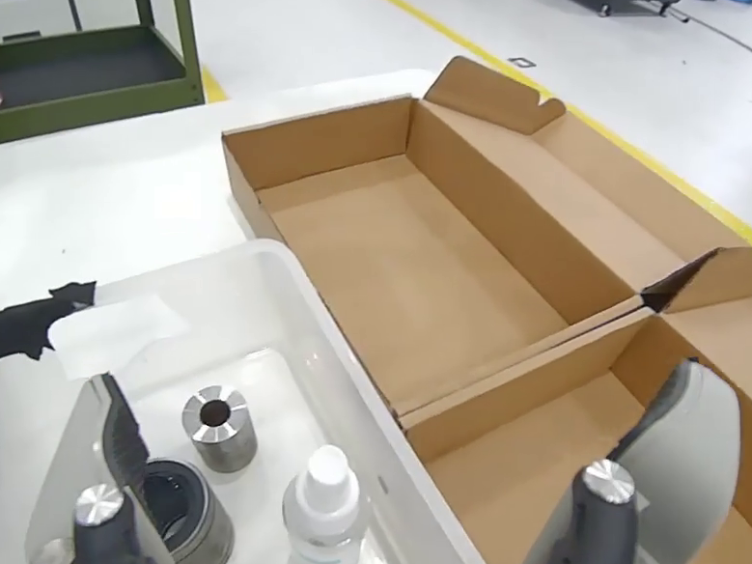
The real-world length of the metal cylinder located at <218, 429> comes to approximately 5.8 cm.
Along the camera's viewing axis, the metal cylinder located at <218, 429> is 27.0 cm out.
Straight-line distance, the metal cylinder located at <218, 429> to the small white bottle located at <322, 521>: 11.2 cm.
Of the green cart located at <81, 107> and the small white bottle located at <322, 521>, the one in front from the camera's view is the small white bottle.
